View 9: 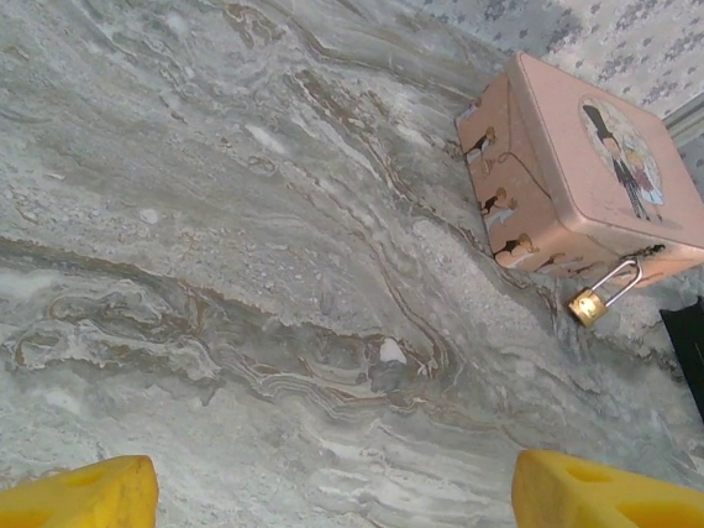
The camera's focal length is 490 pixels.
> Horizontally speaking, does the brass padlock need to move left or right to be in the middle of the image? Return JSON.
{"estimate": "left"}
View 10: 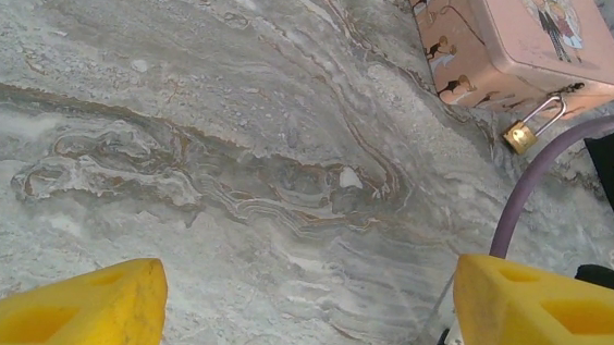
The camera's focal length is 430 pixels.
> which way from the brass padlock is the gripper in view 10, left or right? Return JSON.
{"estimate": "left"}
